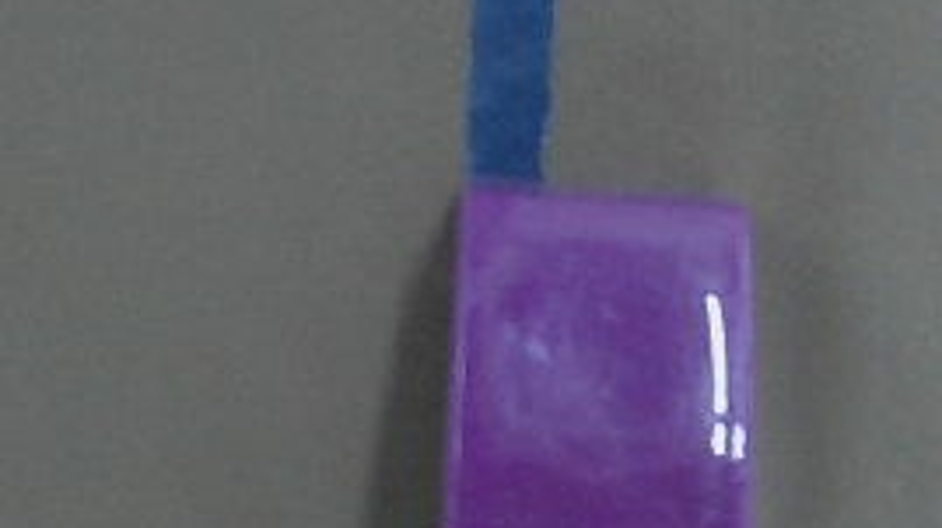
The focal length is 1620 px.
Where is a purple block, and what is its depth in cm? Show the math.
Location: (600, 382)
Opposite edges: (455, 362), (752, 376)
Apparent size = √((752 − 455)² + (376 − 362)²) = 297 px
True size ≈ 3.2 cm
Distance = focal length × true size / apparent size = 1620 × 3.2 / 297 = 17.5 cm
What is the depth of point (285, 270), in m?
0.192
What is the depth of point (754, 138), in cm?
18.9
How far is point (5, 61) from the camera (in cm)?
19.1
